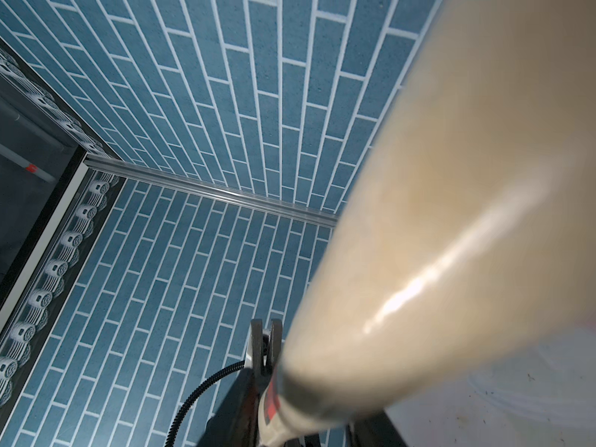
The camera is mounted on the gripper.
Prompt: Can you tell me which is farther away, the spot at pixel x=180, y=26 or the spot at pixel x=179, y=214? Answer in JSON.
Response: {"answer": "spot at pixel x=179, y=214"}

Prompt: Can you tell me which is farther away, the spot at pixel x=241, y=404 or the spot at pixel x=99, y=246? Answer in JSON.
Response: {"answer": "spot at pixel x=99, y=246"}

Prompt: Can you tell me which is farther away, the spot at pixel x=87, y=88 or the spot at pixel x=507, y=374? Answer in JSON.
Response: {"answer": "spot at pixel x=87, y=88"}

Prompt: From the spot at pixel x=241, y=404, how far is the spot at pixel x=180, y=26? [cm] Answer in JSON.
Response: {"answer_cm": 43.5}

